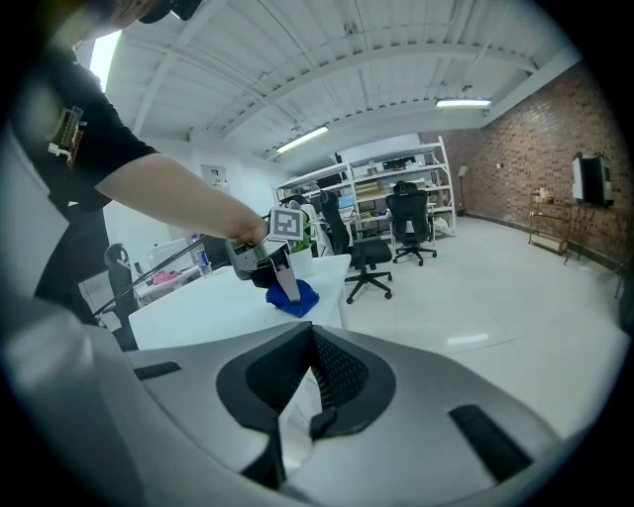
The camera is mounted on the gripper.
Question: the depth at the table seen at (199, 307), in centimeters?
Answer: I'd estimate 36.5 centimeters.

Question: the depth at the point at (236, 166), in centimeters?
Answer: I'd estimate 245.9 centimeters.

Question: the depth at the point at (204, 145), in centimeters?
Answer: I'd estimate 185.3 centimeters.

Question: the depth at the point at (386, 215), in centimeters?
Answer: I'd estimate 272.0 centimeters.

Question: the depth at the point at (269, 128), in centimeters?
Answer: I'd estimate 247.7 centimeters.

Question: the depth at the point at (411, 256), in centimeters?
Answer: I'd estimate 202.8 centimeters.

